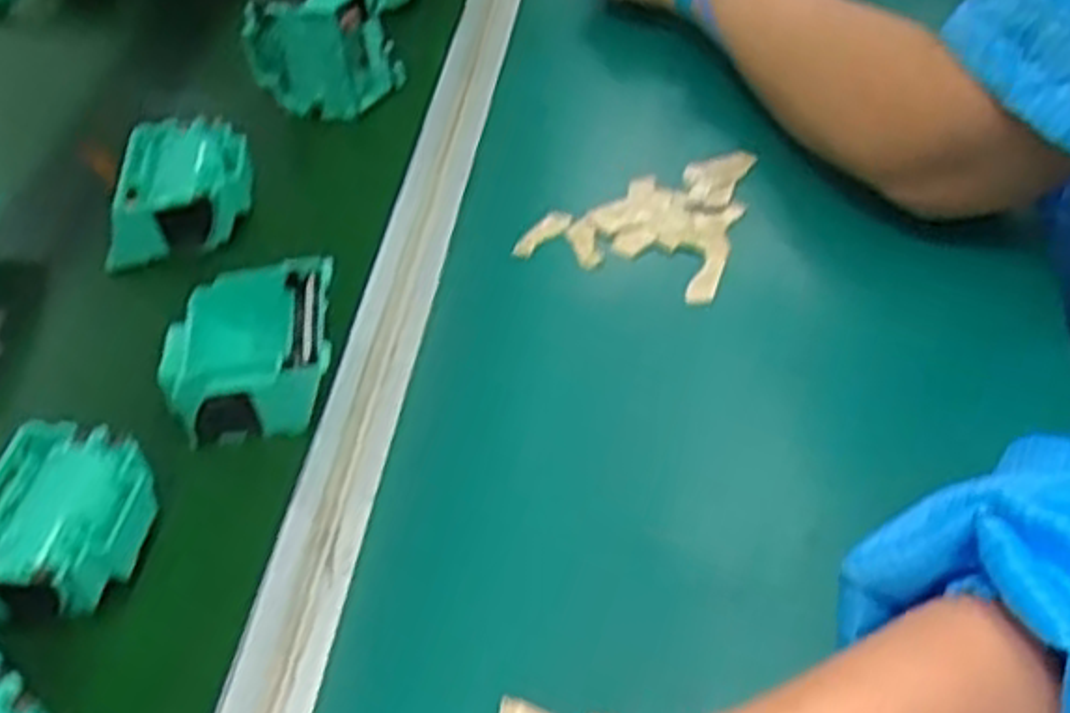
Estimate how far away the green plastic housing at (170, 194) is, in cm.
61.3
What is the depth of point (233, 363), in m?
0.502
